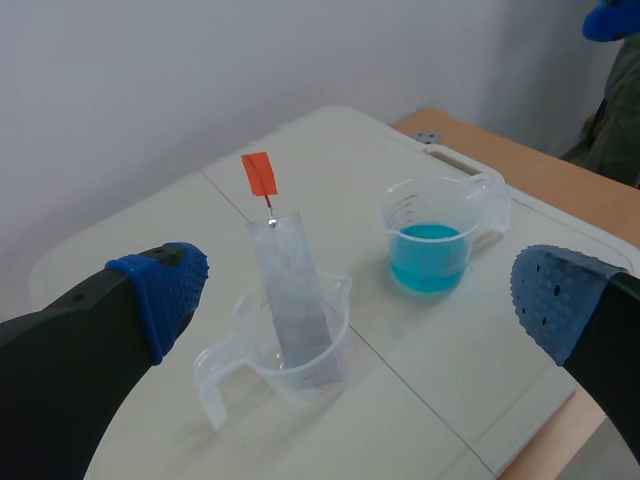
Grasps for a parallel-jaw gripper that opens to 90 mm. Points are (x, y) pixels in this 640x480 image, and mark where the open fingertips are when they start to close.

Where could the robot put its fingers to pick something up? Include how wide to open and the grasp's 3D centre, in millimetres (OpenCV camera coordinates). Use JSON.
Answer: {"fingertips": [[240, 200], [291, 187]], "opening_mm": 41, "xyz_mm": [-44, -42, 304]}

